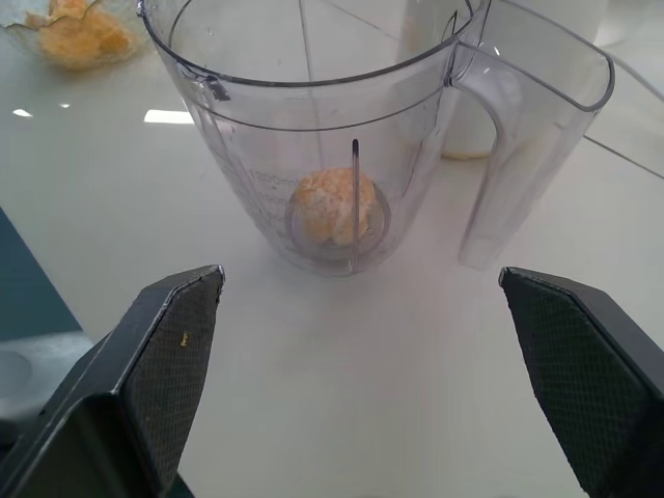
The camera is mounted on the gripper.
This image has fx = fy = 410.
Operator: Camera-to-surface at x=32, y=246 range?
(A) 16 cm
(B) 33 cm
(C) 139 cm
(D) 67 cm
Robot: (B) 33 cm
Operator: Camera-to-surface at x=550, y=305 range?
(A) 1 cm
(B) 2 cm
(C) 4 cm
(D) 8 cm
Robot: (D) 8 cm
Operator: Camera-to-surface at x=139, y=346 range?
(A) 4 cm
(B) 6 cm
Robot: (B) 6 cm
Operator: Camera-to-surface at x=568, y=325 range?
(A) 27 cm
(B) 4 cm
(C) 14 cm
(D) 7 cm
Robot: (D) 7 cm
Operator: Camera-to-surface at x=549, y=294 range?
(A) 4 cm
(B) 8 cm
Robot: (B) 8 cm
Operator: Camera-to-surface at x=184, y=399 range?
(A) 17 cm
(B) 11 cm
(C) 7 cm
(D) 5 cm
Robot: (C) 7 cm
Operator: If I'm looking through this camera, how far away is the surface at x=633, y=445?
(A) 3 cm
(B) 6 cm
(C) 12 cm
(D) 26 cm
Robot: (B) 6 cm
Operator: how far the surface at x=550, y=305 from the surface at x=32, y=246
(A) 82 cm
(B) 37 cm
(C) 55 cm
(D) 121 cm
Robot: (B) 37 cm
